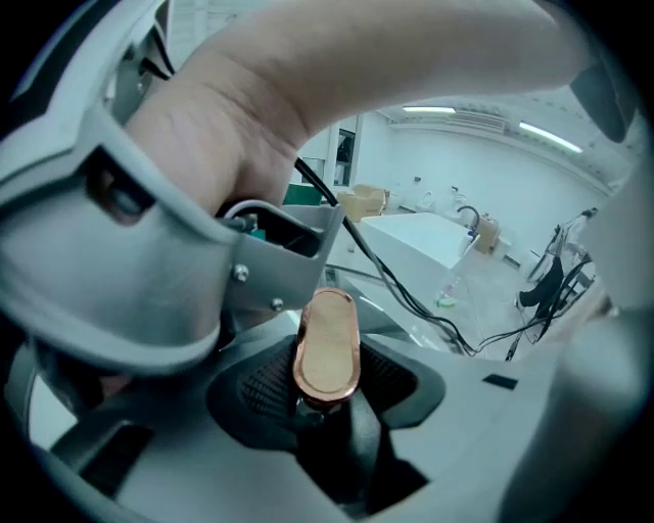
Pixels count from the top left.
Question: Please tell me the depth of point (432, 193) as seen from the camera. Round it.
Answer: Approximately 140 inches

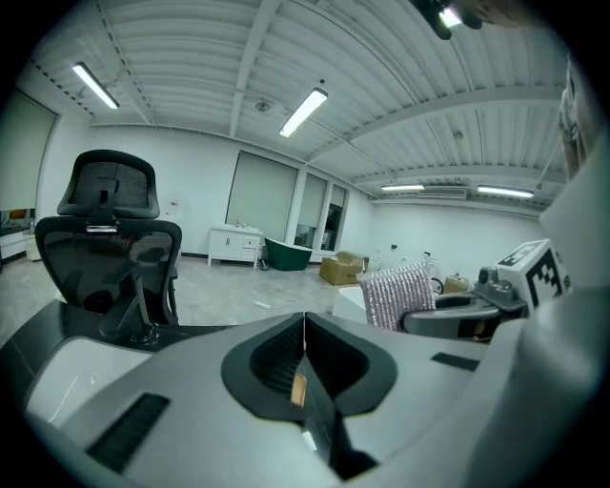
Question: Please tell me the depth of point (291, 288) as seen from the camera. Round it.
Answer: Approximately 94 inches

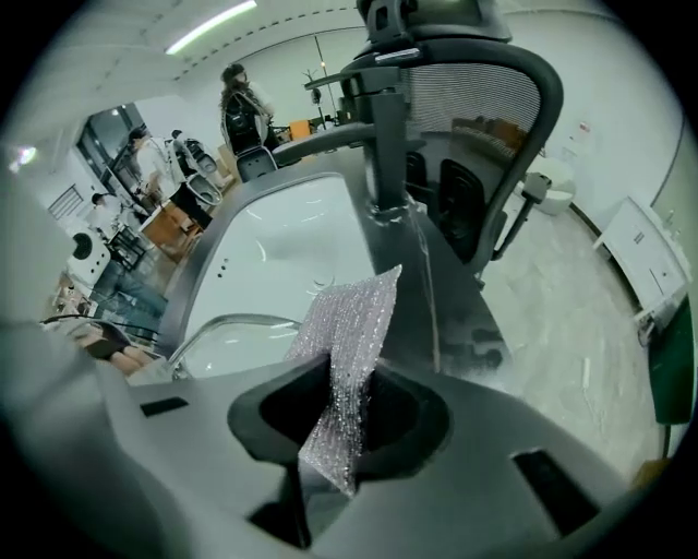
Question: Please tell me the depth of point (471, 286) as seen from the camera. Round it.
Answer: Approximately 6 inches

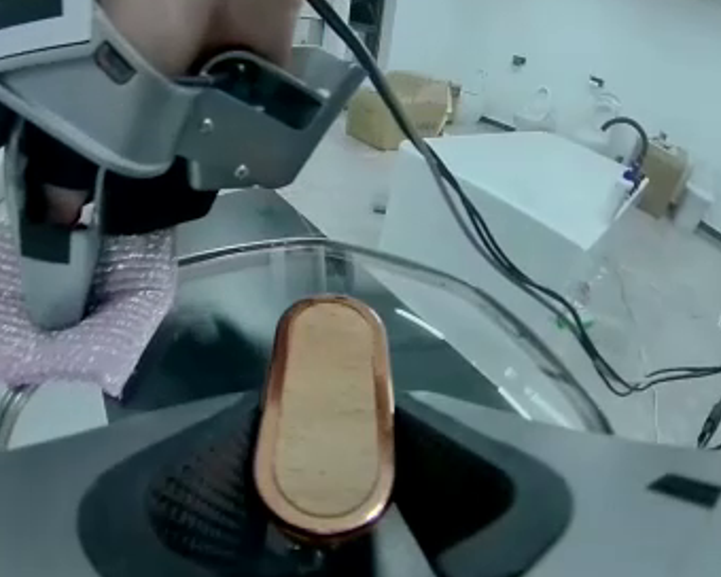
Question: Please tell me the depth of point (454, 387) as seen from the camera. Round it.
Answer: Approximately 7 inches

